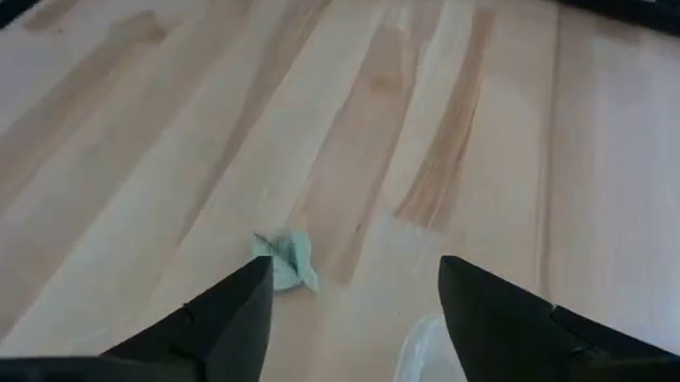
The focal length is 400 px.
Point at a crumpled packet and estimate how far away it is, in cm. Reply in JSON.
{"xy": [284, 261], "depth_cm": 19.6}
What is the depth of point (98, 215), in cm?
20.6
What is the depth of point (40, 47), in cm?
26.2
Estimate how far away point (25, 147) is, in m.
0.22
